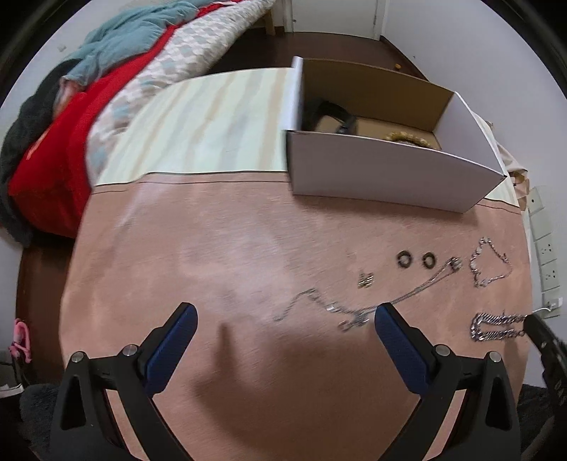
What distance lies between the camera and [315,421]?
114mm

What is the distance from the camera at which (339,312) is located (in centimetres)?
14.2

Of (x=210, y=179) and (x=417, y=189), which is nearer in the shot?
(x=417, y=189)

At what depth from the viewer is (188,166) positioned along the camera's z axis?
0.193 meters

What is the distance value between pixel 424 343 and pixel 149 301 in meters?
0.187

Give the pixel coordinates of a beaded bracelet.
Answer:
(411, 137)

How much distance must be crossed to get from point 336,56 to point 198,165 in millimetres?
1575

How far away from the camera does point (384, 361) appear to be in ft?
0.418

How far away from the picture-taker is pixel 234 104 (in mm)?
225

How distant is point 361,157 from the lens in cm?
12.2

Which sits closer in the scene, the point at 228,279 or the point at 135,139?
the point at 228,279

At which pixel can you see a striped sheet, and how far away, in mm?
(213, 131), 208 mm

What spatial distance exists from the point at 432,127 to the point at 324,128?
14.1 cm

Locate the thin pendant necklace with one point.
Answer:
[358, 309]

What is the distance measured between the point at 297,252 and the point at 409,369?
110 millimetres

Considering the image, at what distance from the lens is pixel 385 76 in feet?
0.499

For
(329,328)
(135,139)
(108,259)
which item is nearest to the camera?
(329,328)

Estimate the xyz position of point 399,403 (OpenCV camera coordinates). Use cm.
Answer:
(8.6, 12.3, 11.3)

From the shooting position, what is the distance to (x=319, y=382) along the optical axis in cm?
12.6

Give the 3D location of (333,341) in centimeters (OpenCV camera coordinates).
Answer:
(3.3, 6.9, 13.6)
